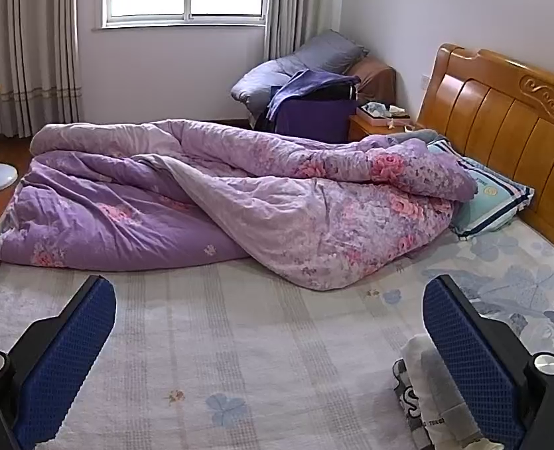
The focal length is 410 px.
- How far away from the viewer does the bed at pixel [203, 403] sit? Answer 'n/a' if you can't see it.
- Around 0.78 m.
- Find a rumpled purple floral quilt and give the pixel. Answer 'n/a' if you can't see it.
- [243, 197]
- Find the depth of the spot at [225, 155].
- Around 1.52 m.
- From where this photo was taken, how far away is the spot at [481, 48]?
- It's about 1.71 m away.
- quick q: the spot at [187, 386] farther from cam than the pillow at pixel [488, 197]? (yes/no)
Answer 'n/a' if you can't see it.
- no
